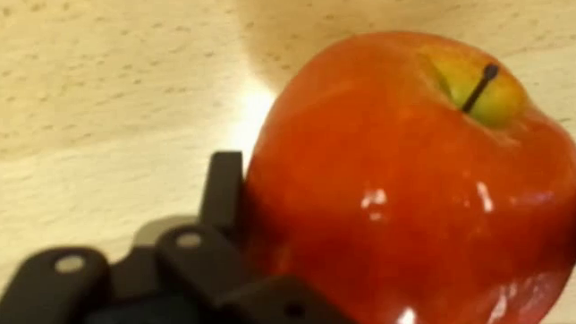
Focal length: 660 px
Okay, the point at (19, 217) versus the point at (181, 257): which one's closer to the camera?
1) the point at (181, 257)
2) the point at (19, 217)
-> 1
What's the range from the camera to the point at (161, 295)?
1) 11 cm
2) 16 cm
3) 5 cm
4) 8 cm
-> 1
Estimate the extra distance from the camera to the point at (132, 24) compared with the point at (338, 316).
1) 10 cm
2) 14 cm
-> 1
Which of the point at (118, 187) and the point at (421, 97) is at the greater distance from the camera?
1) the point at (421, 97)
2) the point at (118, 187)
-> 2
